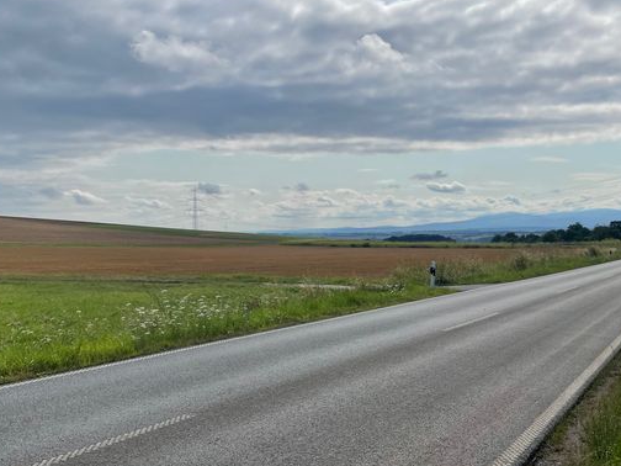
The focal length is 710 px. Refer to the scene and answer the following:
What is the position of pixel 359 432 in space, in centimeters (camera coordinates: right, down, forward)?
(47, 191, 674)

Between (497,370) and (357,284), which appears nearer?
(497,370)

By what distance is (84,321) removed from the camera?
58.9ft

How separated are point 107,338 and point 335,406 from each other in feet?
19.3

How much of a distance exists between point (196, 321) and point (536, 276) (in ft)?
77.5

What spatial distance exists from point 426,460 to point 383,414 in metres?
1.46

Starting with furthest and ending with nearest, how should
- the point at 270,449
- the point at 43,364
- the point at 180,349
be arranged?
the point at 180,349, the point at 43,364, the point at 270,449

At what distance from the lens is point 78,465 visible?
18.3 feet

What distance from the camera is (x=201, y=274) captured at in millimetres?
44311

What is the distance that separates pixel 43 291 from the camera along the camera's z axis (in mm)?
31429

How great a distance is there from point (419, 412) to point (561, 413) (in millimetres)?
1570

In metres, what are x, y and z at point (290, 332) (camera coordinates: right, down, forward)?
(-0.41, 1.99, 14.04)

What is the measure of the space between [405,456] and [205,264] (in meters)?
50.4

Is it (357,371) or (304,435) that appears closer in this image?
(304,435)

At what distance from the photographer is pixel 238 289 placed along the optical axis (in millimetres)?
32670

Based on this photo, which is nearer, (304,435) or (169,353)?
(304,435)

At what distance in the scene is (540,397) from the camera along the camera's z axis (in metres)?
8.45

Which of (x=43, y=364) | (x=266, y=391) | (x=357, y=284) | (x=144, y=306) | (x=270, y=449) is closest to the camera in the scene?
(x=270, y=449)

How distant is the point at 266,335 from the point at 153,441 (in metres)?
7.27

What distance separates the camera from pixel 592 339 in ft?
43.1

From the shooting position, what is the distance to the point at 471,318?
16.0 meters

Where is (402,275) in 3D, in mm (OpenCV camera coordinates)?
(3801, 1783, 29364)

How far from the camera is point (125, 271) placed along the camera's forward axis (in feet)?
153
